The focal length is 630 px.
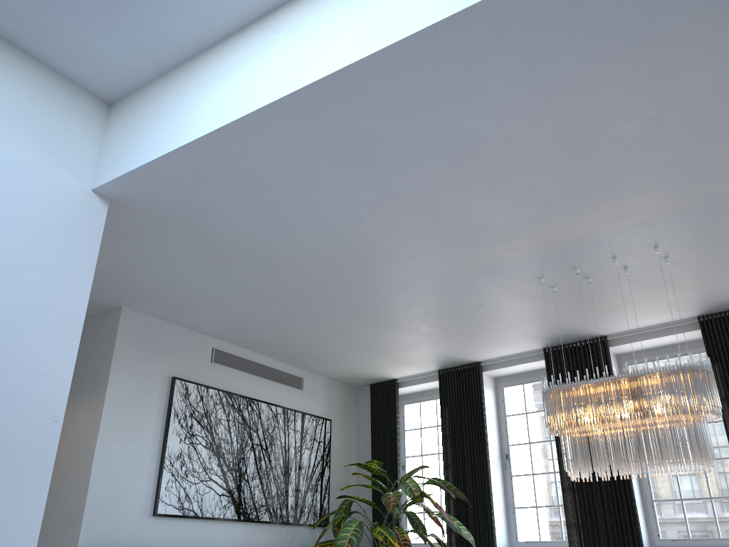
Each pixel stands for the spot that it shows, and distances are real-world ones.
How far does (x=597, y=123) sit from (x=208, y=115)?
220cm

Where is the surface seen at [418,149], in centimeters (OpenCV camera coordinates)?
(32, -58, 371)

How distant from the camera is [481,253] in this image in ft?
16.3

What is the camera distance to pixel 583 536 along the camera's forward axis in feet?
20.4

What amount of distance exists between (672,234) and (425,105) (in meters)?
2.45

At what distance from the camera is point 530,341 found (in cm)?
696

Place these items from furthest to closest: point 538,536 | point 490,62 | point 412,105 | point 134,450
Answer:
point 538,536 > point 134,450 > point 412,105 > point 490,62

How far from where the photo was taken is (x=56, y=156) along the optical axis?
3979mm

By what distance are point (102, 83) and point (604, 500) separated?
581 cm

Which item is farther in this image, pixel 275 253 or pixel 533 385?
pixel 533 385

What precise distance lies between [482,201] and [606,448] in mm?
2035

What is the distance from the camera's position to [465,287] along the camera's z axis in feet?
18.3

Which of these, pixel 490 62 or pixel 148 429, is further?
pixel 148 429

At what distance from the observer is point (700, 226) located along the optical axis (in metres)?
4.56

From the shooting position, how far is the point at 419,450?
328 inches

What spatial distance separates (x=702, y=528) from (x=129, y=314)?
5.82 m

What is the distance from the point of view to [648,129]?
3.53 metres

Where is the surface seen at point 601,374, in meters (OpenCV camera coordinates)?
(2.51, 1.34, 6.70)

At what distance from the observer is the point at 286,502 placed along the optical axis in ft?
23.4

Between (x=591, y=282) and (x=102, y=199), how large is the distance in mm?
3975

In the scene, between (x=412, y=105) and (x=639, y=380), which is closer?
(x=412, y=105)

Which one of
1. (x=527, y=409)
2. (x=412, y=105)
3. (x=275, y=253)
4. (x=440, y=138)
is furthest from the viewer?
(x=527, y=409)

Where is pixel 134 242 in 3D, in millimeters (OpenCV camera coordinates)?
(-1751, -43, 4812)
